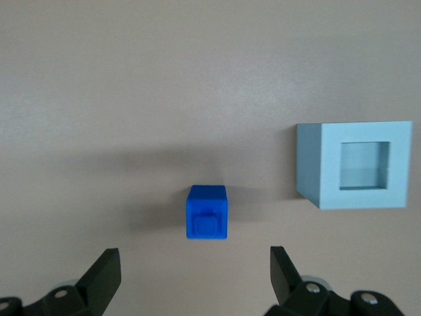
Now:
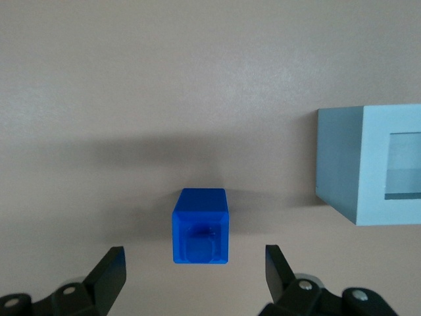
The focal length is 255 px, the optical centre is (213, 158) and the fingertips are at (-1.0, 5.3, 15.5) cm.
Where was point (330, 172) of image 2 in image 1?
[304, 171]
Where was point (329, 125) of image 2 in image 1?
[303, 136]
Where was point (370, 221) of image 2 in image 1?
[329, 206]
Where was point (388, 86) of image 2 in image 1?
[350, 106]
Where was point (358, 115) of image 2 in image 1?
[319, 130]
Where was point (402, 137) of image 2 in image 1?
[352, 146]
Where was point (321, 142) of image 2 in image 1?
[299, 149]
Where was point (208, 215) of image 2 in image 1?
[212, 202]
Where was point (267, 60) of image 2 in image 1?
[257, 86]
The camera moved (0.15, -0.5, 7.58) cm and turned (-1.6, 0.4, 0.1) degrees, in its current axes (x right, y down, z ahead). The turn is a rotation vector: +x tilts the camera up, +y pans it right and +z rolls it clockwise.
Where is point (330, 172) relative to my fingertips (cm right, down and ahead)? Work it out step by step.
Same point in image 1: (304, 171)
Lens distortion: small
Corrected for the turn = (304, 171) rotated by (1.6, -0.4, -0.1) degrees = (302, 164)
Shift in x = 302 - 330 = -28 px
Pixels from centre = 302 - 213 = 89 px
Depth = (focal length * move right - pixels from centre * move ahead) / shift = (255 * 0.15 - 89 * 7.58) / (-28) = (38.25 - 674.62) / (-28) = -636.37 / (-28) = 22.7 cm
Right of the camera = (x - centre x) * depth / focal length = (330 - 213) * 22.7 / 255 = 10.4 cm
Down from the camera = (y - centre y) * depth / focal length = (172 - 158) * 22.7 / 255 = 1.2 cm
From the fingertips = (right, down, depth) - fingertips = (10.4, 1.2, 22.7) - (-1.0, 5.3, 15.5) = (11.4, -4.1, 7.2) cm
If I closed now, would that point be between the fingertips? no
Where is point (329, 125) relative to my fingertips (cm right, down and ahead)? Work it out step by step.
Same point in image 1: (303, 136)
Lens distortion: small
Corrected for the turn = (303, 136) rotated by (1.6, -0.4, -0.1) degrees = (301, 129)
Shift in x = 301 - 329 = -28 px
Pixels from centre = 301 - 213 = 88 px
Depth = (focal length * move right - pixels from centre * move ahead) / shift = (255 * 0.15 - 88 * 7.58) / (-28) = (38.25 - 667.04) / (-28) = -628.79 / (-28) = 22.5 cm
Right of the camera = (x - centre x) * depth / focal length = (329 - 213) * 22.5 / 255 = 10.2 cm
Down from the camera = (y - centre y) * depth / focal length = (125 - 158) * 22.5 / 255 = -2.9 cm
From the fingertips = (right, down, depth) - fingertips = (10.2, -2.9, 22.5) - (-1.0, 5.3, 15.5) = (11.2, -8.2, 7.0) cm
If I closed now, would that point be between the fingertips? no
